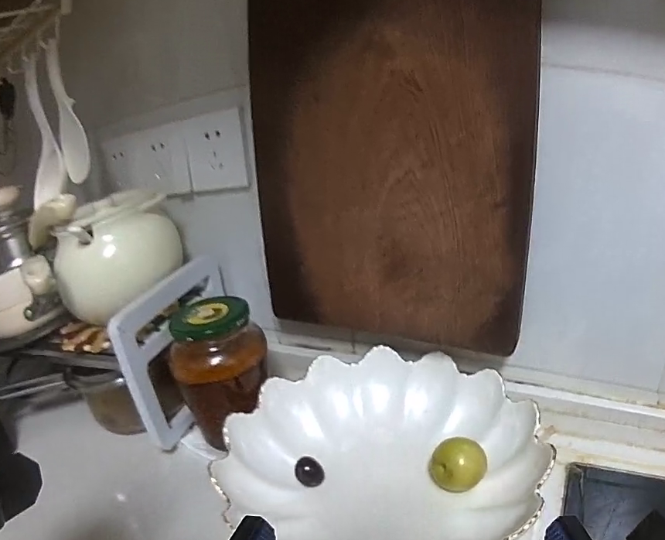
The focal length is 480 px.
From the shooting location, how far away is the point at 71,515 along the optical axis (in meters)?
0.41

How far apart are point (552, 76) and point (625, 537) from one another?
1.299ft

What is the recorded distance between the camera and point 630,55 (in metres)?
0.31

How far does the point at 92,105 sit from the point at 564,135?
601 mm

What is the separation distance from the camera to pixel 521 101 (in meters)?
0.34

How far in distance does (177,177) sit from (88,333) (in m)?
0.21

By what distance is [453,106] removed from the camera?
1.212 feet

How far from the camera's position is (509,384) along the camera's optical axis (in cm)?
46.1

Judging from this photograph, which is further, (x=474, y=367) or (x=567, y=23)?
(x=474, y=367)

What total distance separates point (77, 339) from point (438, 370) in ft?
1.34

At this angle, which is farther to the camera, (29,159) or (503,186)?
(29,159)

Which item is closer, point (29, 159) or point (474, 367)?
point (474, 367)

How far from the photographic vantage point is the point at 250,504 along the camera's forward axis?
357 millimetres

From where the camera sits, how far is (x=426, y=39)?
361mm

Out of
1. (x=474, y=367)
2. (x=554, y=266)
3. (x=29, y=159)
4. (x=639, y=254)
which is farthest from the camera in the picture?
(x=29, y=159)

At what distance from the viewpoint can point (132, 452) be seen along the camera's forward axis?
0.50 m

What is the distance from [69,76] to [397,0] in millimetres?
512

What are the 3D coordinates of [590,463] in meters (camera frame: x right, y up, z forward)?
(0.247, -0.178, 0.382)

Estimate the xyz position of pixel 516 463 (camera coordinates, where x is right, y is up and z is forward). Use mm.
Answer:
(158, -163, 364)

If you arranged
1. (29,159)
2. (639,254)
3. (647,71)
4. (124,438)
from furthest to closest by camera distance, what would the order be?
(29,159)
(124,438)
(639,254)
(647,71)

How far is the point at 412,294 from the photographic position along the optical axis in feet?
1.46

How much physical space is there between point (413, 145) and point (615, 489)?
0.36m

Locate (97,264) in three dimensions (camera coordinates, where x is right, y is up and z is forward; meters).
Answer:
(-0.250, 0.019, 0.469)
